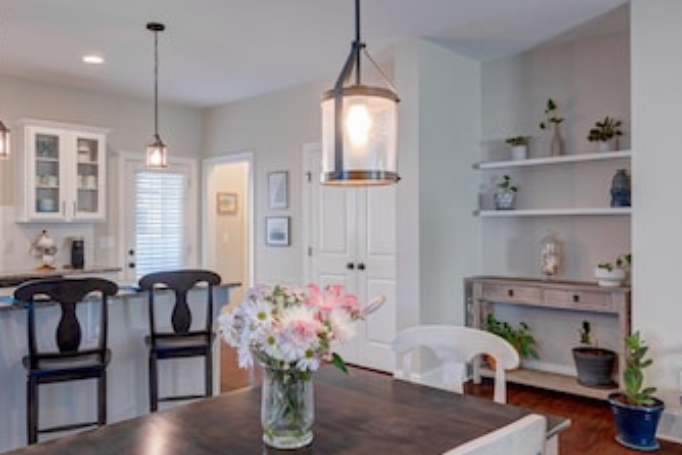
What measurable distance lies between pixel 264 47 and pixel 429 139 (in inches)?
59.4

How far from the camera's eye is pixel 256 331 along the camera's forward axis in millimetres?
1469

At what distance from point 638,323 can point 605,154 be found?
118 cm

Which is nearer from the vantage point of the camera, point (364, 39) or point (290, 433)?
point (290, 433)

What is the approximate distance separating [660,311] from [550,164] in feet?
4.86

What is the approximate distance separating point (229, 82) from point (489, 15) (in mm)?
2699

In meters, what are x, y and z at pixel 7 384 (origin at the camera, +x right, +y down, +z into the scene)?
(-1.85, 0.87, 3.16)

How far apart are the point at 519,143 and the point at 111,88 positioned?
402 cm

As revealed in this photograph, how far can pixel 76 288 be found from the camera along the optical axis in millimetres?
2976

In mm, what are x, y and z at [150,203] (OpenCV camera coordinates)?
(-2136, -276, 6403)

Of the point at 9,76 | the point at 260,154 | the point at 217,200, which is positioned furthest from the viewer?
the point at 217,200

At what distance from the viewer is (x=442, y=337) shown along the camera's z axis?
2.35 meters

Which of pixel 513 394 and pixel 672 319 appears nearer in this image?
pixel 672 319

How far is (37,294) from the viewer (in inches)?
114

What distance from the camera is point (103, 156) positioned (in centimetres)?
570

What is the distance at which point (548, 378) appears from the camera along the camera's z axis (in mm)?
4492

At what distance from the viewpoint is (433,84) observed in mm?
4623

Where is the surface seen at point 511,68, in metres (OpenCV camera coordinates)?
(1.44, -1.36, 4.99)

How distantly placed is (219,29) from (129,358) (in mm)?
2368

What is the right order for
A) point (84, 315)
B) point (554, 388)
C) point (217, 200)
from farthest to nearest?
point (217, 200) > point (554, 388) > point (84, 315)

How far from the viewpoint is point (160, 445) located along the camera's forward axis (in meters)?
1.51

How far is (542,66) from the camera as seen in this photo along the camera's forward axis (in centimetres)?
481
